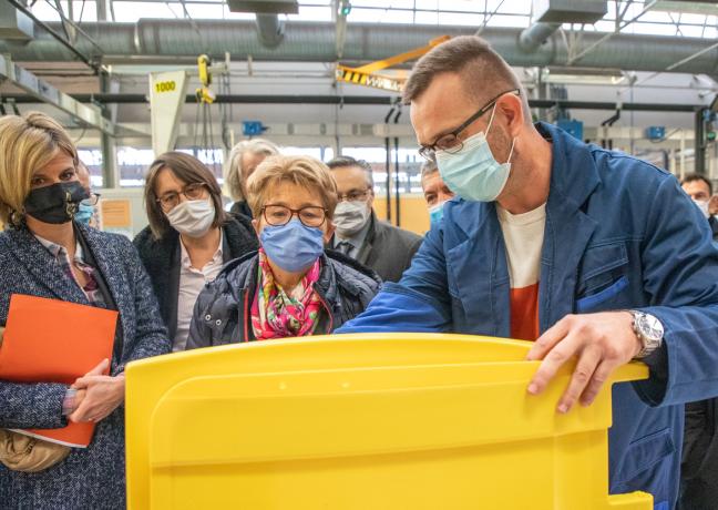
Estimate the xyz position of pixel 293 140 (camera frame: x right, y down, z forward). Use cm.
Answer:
(-98, -171, 685)

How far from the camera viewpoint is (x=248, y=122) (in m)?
6.46

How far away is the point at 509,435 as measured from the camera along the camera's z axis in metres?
0.50

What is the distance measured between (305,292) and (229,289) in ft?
0.74

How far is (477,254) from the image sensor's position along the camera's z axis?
0.98 m

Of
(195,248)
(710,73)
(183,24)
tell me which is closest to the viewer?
(195,248)

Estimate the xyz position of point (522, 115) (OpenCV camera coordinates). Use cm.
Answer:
(35, -30, 98)

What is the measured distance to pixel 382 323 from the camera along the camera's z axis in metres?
0.91

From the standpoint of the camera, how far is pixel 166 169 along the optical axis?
1694mm

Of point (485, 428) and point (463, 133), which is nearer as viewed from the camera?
point (485, 428)

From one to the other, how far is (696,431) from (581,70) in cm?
545

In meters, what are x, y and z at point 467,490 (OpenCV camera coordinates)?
(0.12, 0.26, 0.51)

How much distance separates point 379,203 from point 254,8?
3025mm

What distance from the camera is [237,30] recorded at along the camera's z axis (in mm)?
5074

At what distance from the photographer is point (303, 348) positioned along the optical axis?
0.51 meters

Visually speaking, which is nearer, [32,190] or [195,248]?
[32,190]

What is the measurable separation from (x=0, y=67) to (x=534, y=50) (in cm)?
519

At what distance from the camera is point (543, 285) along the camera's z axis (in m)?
0.90

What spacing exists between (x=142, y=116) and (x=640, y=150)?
8071 millimetres

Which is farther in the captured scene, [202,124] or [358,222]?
[202,124]

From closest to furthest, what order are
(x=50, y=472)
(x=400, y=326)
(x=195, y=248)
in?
(x=400, y=326), (x=50, y=472), (x=195, y=248)

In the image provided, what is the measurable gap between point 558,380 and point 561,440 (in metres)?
0.07

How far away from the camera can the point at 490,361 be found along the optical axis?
1.74ft
